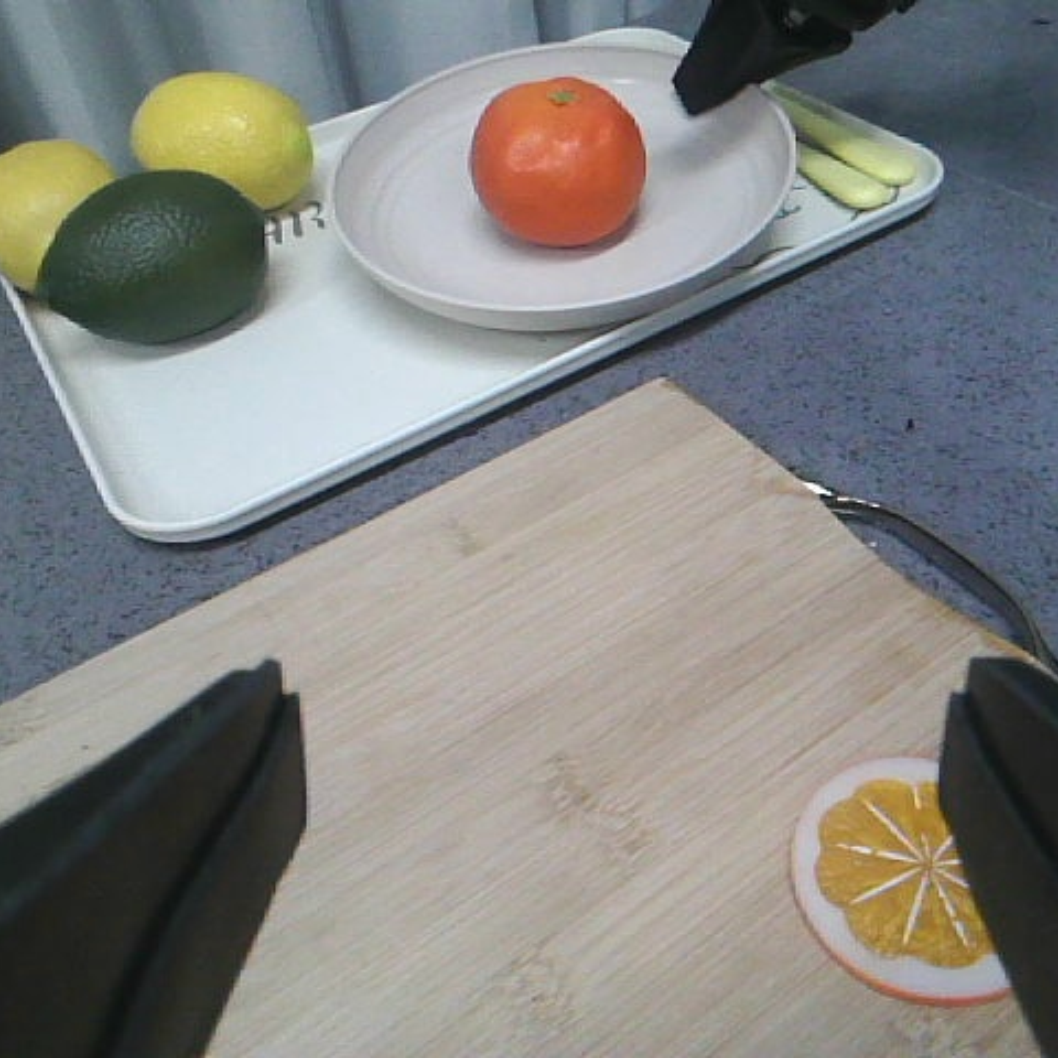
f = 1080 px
> If the camera pans steadily, which direction, left or right, makes the tray at <208, 435> drop out of view soonest?
A. left
B. right
B
> To push the tray at <208, 435> off the farther of the photo's left and right edges, which side of it do I poke, right or left?
A. left
B. right
A
